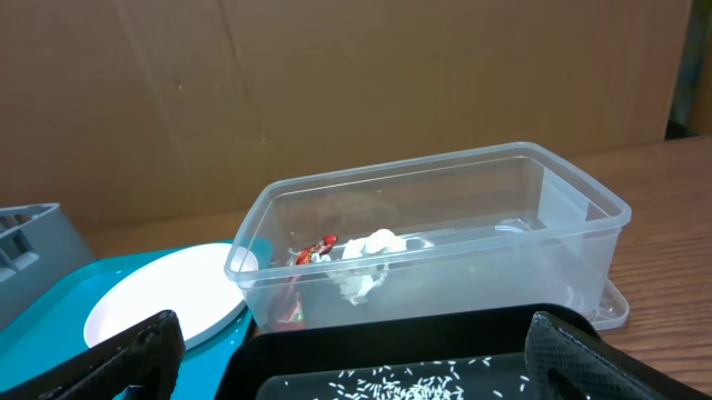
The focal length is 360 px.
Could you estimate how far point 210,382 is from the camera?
0.314 meters

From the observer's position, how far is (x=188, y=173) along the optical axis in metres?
0.628

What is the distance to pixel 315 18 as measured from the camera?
522 mm

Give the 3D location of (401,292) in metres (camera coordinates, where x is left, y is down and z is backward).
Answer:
(-0.039, 0.077, -0.293)

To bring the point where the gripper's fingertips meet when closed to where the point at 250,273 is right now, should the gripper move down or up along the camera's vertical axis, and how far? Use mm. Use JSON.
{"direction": "down", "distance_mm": 24}

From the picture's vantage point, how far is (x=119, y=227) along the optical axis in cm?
67.5

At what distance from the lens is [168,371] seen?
88 millimetres

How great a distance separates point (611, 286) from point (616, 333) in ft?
0.150

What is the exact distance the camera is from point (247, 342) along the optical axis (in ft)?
0.963

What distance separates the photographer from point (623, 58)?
1.812ft

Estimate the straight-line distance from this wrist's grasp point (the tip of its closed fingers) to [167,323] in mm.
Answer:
46

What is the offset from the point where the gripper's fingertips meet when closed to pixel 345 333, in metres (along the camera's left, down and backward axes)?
(0.006, 0.074, -0.195)

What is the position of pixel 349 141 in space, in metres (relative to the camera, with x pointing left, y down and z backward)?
(0.005, -0.095, -0.606)

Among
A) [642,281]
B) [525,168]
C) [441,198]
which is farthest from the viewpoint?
[441,198]

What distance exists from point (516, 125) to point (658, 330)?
0.389 meters

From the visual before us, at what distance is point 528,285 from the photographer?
0.958ft

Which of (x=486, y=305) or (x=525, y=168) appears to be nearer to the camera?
(x=486, y=305)

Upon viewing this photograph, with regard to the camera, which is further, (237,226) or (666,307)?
(237,226)

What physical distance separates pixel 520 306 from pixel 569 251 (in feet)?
0.184

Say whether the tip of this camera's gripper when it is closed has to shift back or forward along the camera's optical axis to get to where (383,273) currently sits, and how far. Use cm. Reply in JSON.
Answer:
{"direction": "forward", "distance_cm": 18.7}

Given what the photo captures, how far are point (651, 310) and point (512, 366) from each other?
13.6cm

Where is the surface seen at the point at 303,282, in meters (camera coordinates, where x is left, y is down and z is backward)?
(0.039, 0.066, -0.284)

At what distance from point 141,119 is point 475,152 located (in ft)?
1.703

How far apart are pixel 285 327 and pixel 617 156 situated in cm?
58.0

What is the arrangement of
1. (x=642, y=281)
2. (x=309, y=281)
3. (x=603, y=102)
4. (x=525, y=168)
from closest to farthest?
(x=309, y=281)
(x=642, y=281)
(x=525, y=168)
(x=603, y=102)

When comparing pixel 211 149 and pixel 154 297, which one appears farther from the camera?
pixel 211 149

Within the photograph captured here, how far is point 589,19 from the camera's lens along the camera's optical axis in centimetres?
52.7
